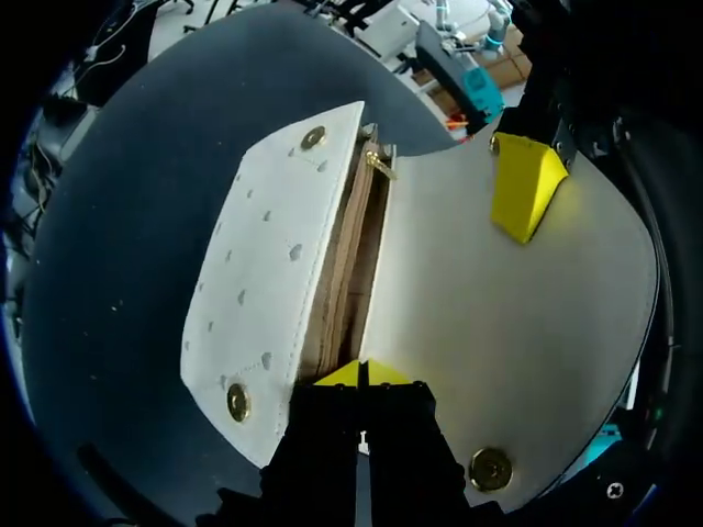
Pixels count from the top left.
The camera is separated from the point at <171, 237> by 0.152 m.
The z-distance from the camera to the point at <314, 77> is 0.262 m.
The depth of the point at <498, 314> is 0.089 m.
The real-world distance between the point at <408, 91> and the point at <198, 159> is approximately 0.513 m.
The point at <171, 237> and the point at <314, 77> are 0.310 m apart.
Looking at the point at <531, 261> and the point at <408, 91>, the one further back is the point at <408, 91>.
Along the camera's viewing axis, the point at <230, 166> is 0.190 m out.
